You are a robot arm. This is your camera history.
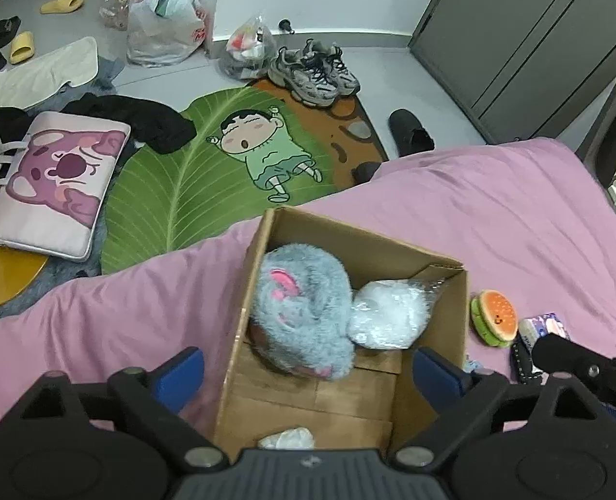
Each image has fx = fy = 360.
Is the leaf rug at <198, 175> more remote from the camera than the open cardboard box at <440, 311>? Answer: Yes
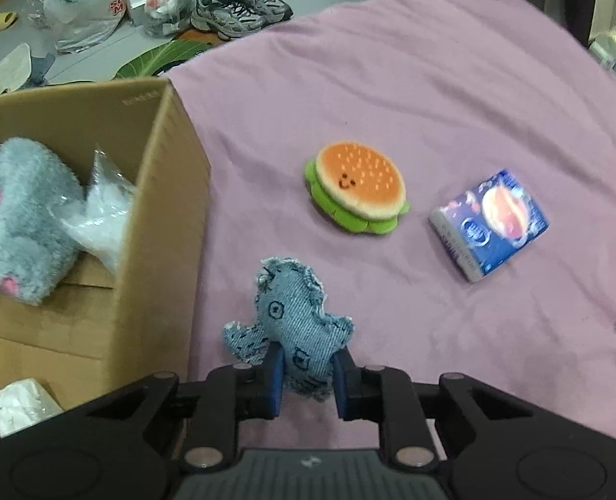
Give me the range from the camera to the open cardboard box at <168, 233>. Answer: 0.148 metres
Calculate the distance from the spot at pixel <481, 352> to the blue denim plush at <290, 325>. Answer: 0.132 metres
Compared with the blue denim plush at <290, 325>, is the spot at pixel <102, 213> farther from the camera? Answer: Yes
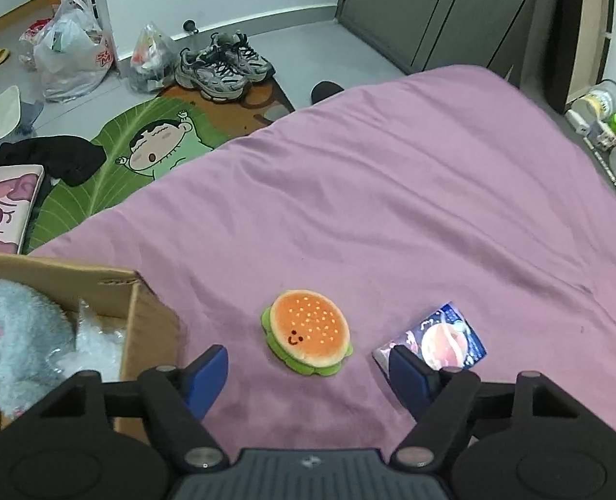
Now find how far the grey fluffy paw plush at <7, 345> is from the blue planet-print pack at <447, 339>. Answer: 0.297 metres
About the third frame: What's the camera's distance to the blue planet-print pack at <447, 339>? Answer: 0.240 metres
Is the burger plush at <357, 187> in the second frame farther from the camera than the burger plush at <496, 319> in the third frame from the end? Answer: No
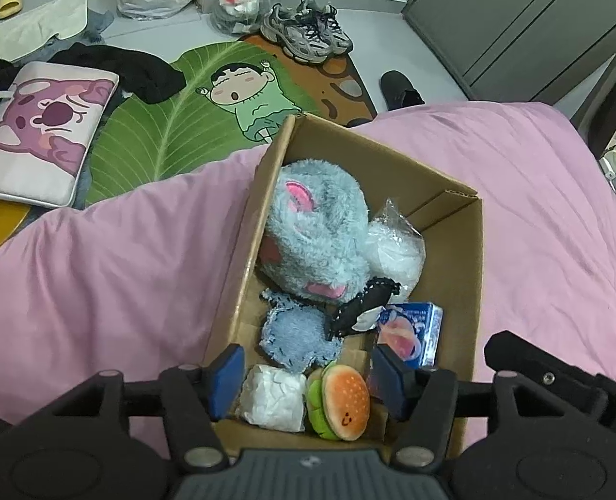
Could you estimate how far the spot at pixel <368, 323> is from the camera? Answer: 0.262 metres
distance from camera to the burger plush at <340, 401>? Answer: 0.218 metres
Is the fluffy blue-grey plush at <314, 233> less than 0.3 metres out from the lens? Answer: Yes
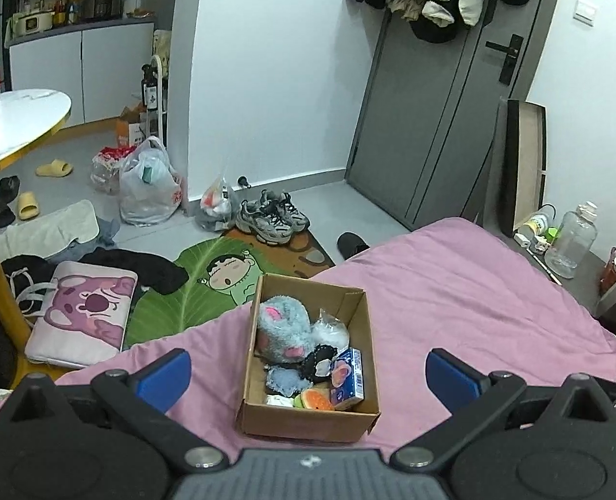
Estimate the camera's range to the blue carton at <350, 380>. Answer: 0.430 metres
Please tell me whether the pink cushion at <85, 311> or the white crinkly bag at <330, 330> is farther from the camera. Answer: The pink cushion
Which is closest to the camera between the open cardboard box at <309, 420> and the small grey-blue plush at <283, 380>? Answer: The open cardboard box
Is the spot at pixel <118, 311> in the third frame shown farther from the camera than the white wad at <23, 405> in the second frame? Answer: Yes
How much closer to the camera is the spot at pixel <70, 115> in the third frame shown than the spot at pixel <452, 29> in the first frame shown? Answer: 0.283 metres
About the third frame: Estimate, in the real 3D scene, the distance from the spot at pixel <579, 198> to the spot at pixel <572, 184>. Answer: 0.019 metres
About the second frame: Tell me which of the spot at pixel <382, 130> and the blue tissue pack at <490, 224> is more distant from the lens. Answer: The spot at pixel <382, 130>
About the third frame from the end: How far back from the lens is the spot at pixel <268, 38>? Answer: 1.185 metres
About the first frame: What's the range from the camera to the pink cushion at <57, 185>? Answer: 0.652 metres
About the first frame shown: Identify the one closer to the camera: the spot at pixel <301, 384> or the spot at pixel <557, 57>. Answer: The spot at pixel <301, 384>
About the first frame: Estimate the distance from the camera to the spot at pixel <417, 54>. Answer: 1.405 metres
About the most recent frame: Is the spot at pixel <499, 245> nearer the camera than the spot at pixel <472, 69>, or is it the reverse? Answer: The spot at pixel <499, 245>
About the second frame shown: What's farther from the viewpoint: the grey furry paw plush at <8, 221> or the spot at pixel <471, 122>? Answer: The spot at pixel <471, 122>
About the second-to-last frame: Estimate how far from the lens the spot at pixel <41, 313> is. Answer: 0.206 metres
